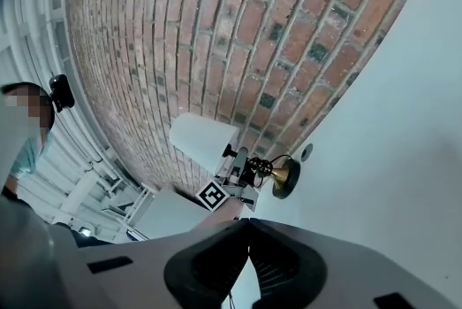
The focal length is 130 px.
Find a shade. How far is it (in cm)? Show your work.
Pixel: (202, 138)
Edges: (190, 157), (211, 119)
Size in the image = √((211 − 190)² + (157 − 119)²) = 43 px
Physical size ≈ 12.0 cm
Distance = focal length × physical size ÷ size in the image = 130 × 12.0 ÷ 43 = 36.3 cm
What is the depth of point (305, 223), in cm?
24.7
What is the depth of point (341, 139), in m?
0.25
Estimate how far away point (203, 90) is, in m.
0.42
